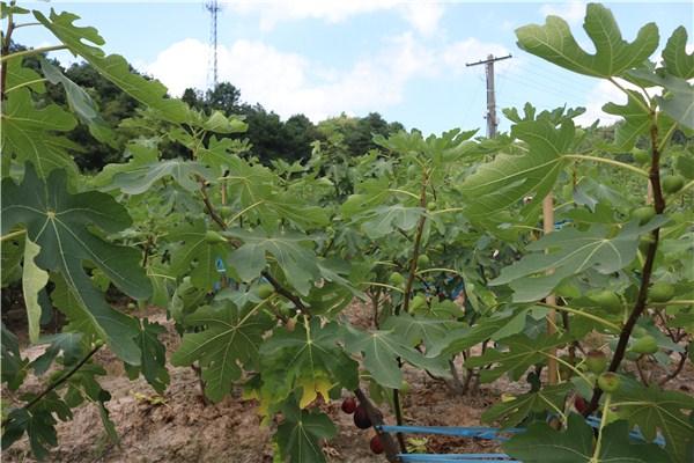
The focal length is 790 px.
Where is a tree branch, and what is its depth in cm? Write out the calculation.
Position in the image: (643, 273)
Opposite edges: (588, 414), (655, 120)
Apparent size = √((655 - 588)² + (414 - 120)²) = 302 px
Real size ≈ 55.7 cm
Depth = focal length × real size / apparent size = 790 × 55.7 / 302 = 145.7 cm
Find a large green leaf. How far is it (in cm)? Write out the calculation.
Position in the image: (573, 258)
Opposite edges: (489, 284), (665, 221)
Apparent size = √((665 - 489)² + (284 - 221)²) = 187 px
Real size ≈ 34.2 cm
Depth = focal length × real size / apparent size = 790 × 34.2 / 187 = 144.5 cm
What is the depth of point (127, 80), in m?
1.697
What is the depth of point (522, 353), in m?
1.762
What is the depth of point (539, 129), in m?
1.521
